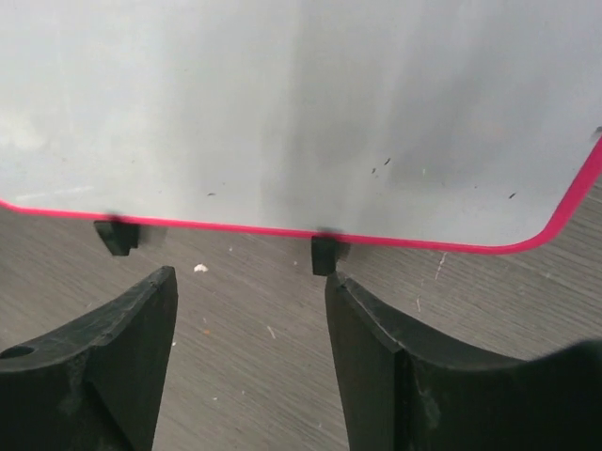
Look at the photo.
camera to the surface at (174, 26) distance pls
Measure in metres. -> Looks like 0.133 metres.
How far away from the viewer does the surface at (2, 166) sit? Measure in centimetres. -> 23.0 centimetres or so.
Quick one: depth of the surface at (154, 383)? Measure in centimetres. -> It's about 11.2 centimetres away.
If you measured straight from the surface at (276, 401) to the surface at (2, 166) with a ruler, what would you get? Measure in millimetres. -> Straight line: 233 millimetres.
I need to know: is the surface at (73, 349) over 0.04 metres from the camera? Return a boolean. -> true
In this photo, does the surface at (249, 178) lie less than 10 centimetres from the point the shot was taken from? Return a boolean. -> false
